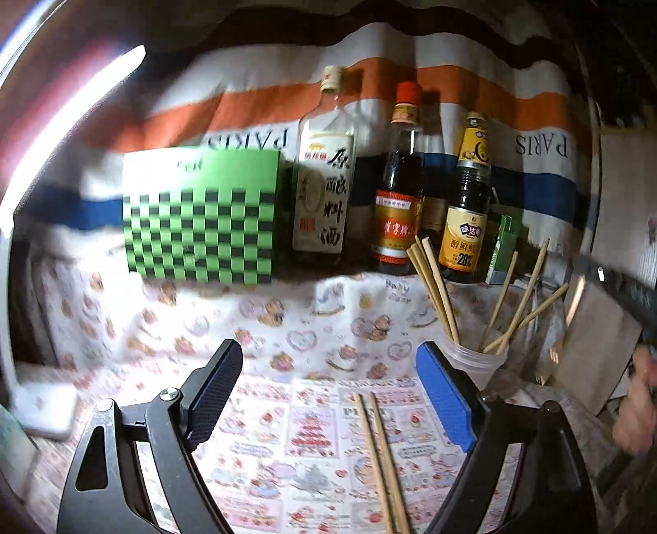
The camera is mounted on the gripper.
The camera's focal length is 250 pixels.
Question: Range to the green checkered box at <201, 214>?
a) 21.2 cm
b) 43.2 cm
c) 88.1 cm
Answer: a)

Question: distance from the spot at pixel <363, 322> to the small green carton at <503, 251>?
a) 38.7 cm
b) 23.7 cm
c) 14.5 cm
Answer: b)

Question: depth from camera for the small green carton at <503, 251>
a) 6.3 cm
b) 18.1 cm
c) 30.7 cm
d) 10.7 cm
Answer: c)

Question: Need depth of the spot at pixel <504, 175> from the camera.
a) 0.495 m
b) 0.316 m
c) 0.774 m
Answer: b)

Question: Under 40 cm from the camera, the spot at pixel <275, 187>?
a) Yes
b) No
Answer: a)

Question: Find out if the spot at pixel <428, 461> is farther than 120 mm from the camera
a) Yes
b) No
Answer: a)

